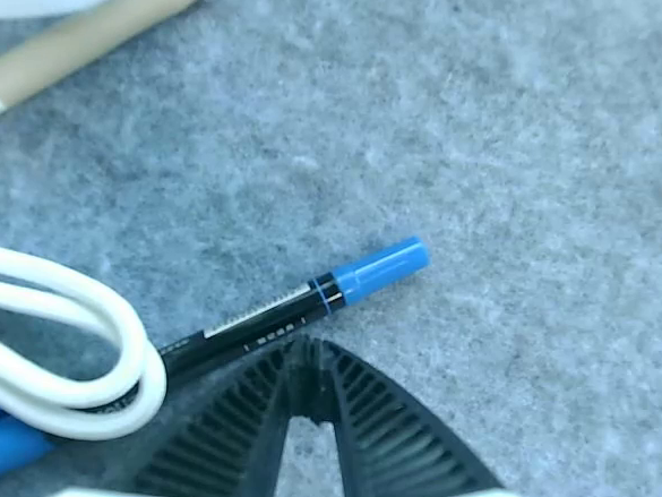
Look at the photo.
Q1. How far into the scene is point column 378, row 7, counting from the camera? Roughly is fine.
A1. 6 inches

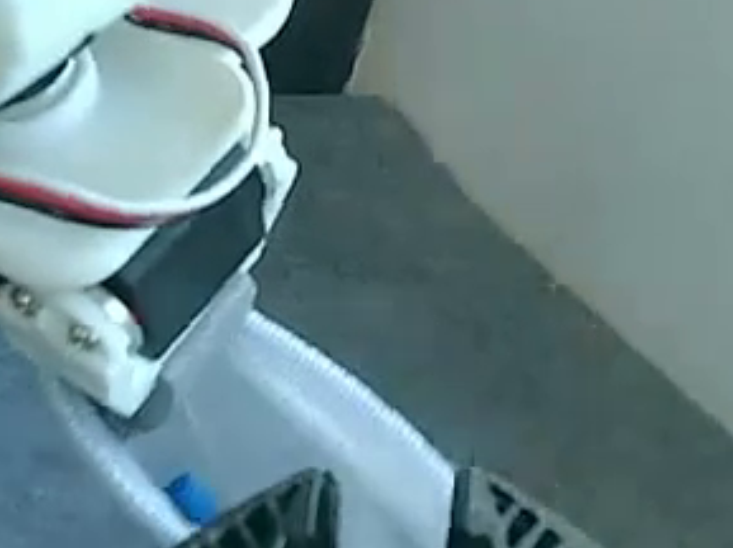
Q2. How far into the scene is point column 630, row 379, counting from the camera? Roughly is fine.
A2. 23 inches

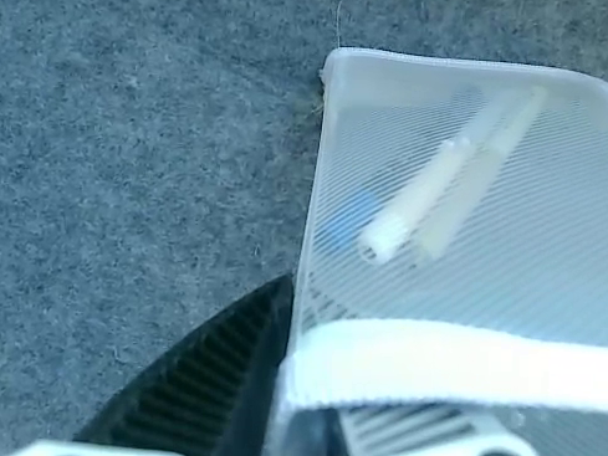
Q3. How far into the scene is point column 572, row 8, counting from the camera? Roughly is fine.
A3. 11 inches

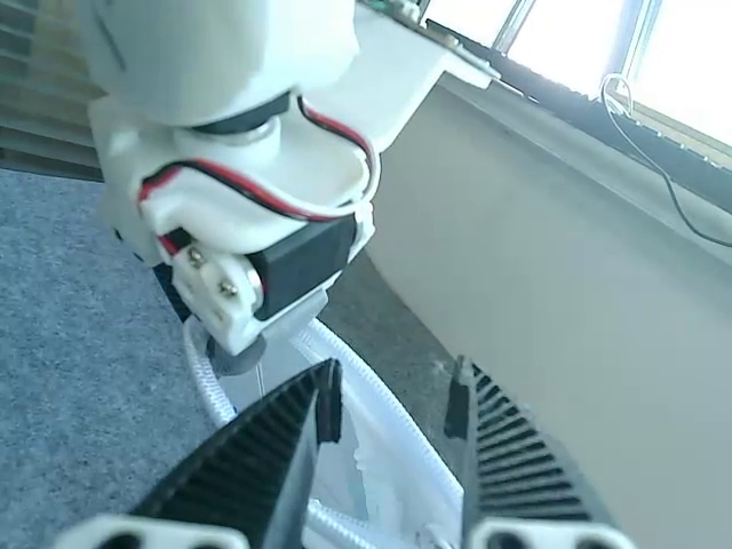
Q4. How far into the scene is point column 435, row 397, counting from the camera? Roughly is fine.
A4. 20 inches

